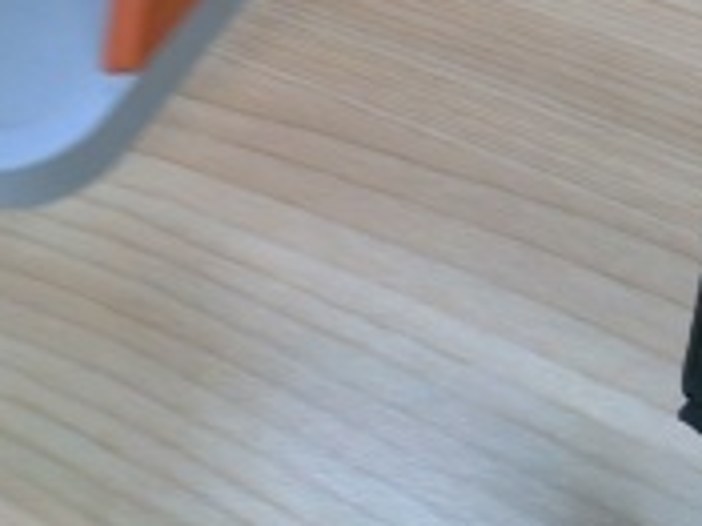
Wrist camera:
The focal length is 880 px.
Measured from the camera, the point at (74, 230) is 6 in away.
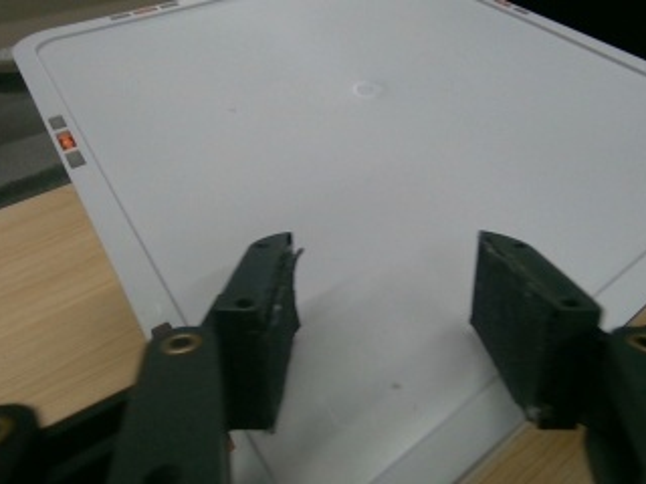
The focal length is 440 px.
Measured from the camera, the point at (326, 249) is 5 in away.
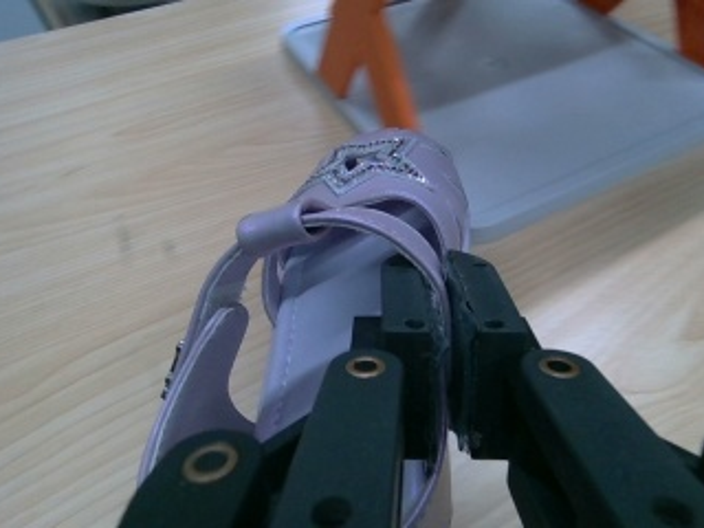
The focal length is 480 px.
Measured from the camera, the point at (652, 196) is 10 in away.
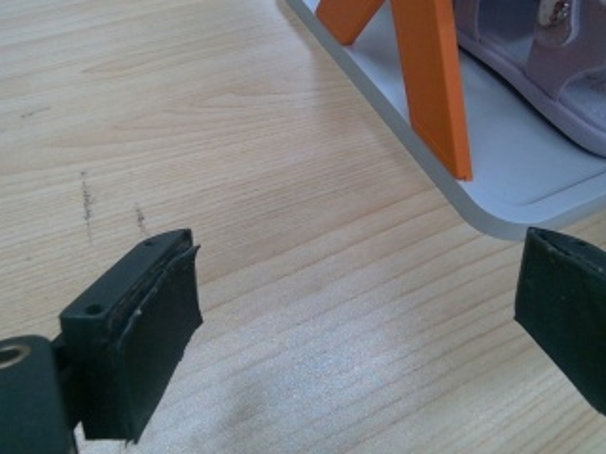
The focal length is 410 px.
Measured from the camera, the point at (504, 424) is 5 in away.
